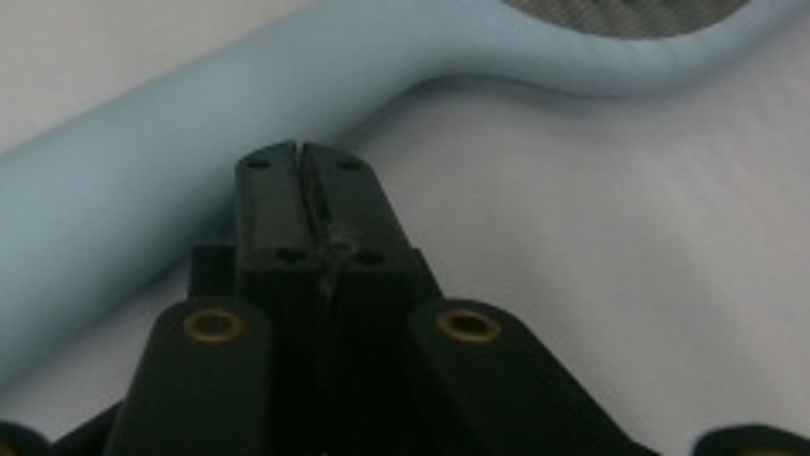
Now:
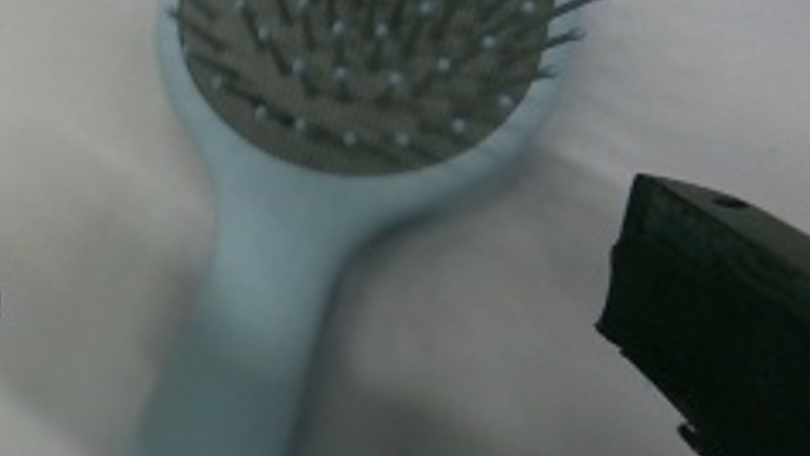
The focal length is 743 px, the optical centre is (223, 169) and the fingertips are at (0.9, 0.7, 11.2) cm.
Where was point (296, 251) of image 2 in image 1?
[412, 22]
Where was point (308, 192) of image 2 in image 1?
out of view
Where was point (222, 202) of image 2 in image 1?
out of view
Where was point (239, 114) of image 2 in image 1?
out of view
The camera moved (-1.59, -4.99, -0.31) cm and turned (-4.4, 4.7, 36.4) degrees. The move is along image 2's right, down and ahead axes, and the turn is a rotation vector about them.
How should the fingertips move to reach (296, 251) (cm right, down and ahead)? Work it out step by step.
In image 1: (412, 22)
Lens distortion: small
With the camera's turn undone = (412, 22) rotated by (4.4, -4.7, -36.4) degrees = (214, -99)
Disparity in y = -99 - 251 = -350 px
Pixels from centre = -99 - 169 = -268 px
Depth = (focal length * move down - pixels from centre * move ahead) / disparity = (743 * (-4.99) - (-268) * (-0.31)) / (-350) = (-3707.57 - 83.08) / (-350) = -3790.65 / (-350) = 10.8 cm
Right of the camera = (x - centre x) * depth / focal length = (296 - 223) * 10.8 / 743 = 1.1 cm
Down from the camera = (y - centre y) * depth / focal length = (251 - 169) * 10.8 / 743 = 1.2 cm
From the fingertips = (right, down, depth) - fingertips = (1.1, 1.2, 10.8) - (0.9, 0.7, 11.2) = (0.2, 0.5, -0.4) cm
Between the fingers? yes
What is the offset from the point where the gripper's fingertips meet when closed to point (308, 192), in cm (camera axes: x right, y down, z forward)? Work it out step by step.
In image 1: out of view, so can't triangulate
Depth ~ 11.8 cm
Right of the camera = (x - centre x) * depth / focal length = (308 - 223) * 11.8 / 743 = 1.3 cm
Down from the camera = (y - centre y) * depth / focal length = (192 - 169) * 11.8 / 743 = 0.4 cm
From the fingertips = (right, down, depth) - fingertips = (1.3, 0.4, 11.8) - (0.9, 0.7, 11.2) = (0.4, -0.3, 0.6) cm
Between the fingers? maybe
